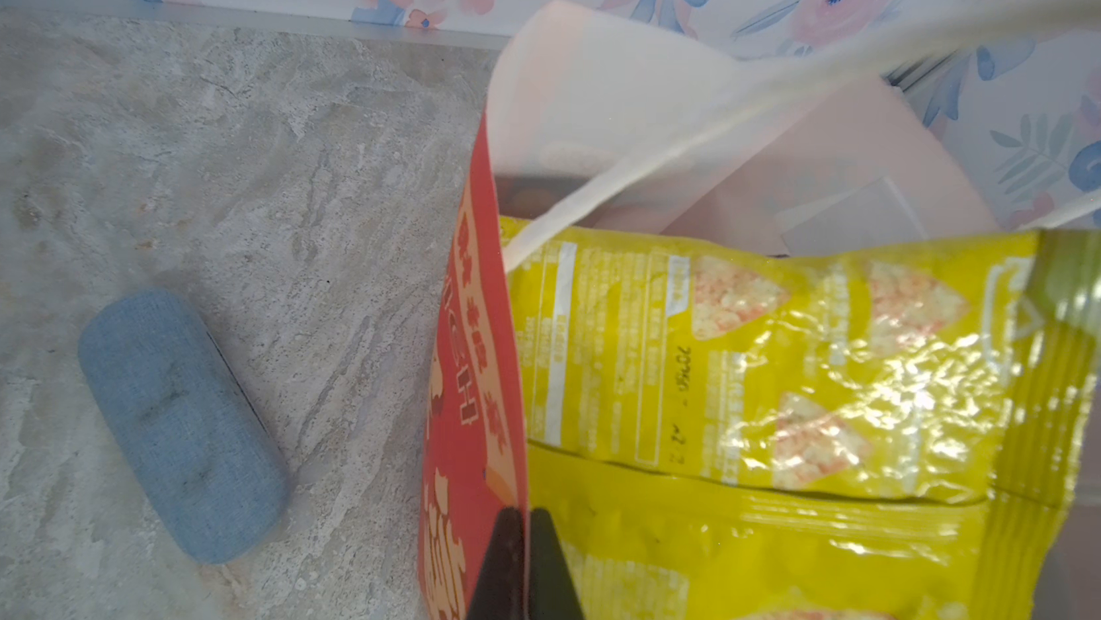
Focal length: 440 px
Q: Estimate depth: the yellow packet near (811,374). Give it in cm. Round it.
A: About 10 cm
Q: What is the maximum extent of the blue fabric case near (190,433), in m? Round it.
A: About 0.16 m
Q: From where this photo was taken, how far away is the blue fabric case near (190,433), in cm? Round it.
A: About 25 cm
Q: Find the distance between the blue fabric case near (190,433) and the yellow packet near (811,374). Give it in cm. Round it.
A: About 30 cm
